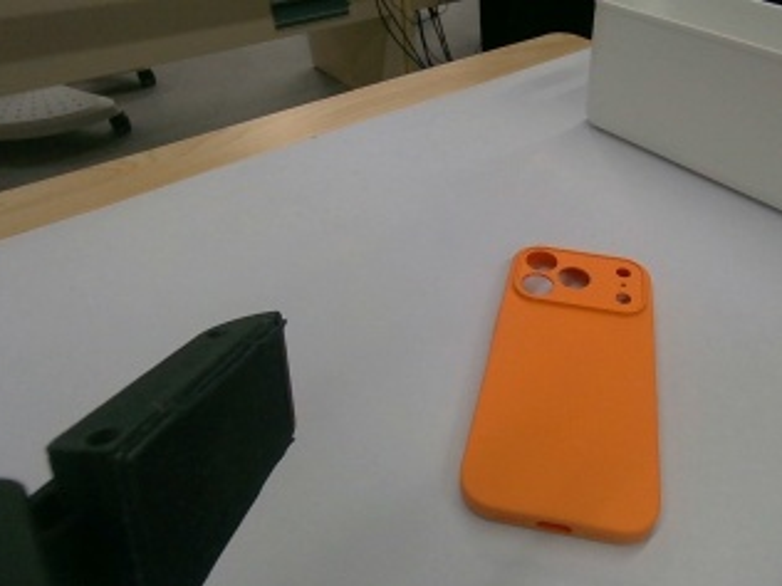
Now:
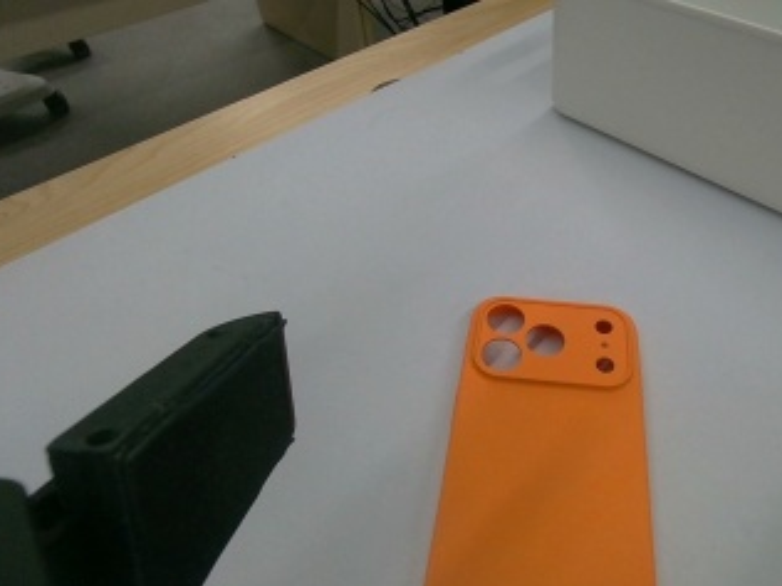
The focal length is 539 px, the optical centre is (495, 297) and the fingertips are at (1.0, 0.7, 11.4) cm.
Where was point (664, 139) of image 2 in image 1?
[683, 146]
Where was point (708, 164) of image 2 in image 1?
[720, 167]
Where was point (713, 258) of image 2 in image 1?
[720, 239]
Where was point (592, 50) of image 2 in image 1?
[625, 69]
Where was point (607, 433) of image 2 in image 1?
[623, 346]
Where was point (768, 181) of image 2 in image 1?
[770, 182]
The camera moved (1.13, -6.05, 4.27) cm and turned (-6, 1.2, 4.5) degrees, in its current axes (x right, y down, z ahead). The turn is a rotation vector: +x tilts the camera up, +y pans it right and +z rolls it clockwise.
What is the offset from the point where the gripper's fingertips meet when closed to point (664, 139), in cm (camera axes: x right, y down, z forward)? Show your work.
Same point in image 1: (683, 146)
Lens distortion: small
With the camera's turn undone = (683, 146) rotated by (6, -1.2, -4.5) degrees = (662, 70)
Disparity in y = 70 − 139 = -69 px
Pixels from centre = 70 − 297 = -227 px
Depth = (focal length × move down − pixels from centre × move ahead) ÷ disparity = (539 × (-6.05) − (-227) × 4.27) ÷ (-69) = (-3260.95 − (-969.29)) ÷ (-69) = -2291.66 ÷ (-69) = 33.2 cm
Right of the camera = (x − centre x) × depth ÷ focal length = (664 − 495) × 33.2 ÷ 539 = 10.4 cm
Down from the camera = (y − centre y) × depth ÷ focal length = (139 − 297) × 33.2 ÷ 539 = -9.7 cm
From the fingertips = (right, down, depth) − fingertips = (10.4, -9.7, 33.2) − (1.0, 0.7, 11.4) = (9.4, -10.4, 21.8) cm
Between the fingers? no
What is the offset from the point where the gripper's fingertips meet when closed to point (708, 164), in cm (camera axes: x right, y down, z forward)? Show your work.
Same point in image 1: (720, 167)
Lens distortion: small
With the camera's turn undone = (720, 167) rotated by (6, -1.2, -4.5) degrees = (701, 89)
Disparity in y = 89 − 164 = -75 px
Pixels from centre = 89 − 297 = -208 px
Depth = (focal length × move down − pixels from centre × move ahead) ÷ disparity = (539 × (-6.05) − (-208) × 4.27) ÷ (-75) = (-3260.95 − (-888.16)) ÷ (-75) = -2372.79 ÷ (-75) = 31.6 cm
Right of the camera = (x − centre x) × depth ÷ focal length = (708 − 495) × 31.6 ÷ 539 = 12.5 cm
Down from the camera = (y − centre y) × depth ÷ focal length = (164 − 297) × 31.6 ÷ 539 = -7.8 cm
From the fingertips = (right, down, depth) − fingertips = (12.5, -7.8, 31.6) − (1.0, 0.7, 11.4) = (11.5, -8.5, 20.2) cm
Between the fingers? no
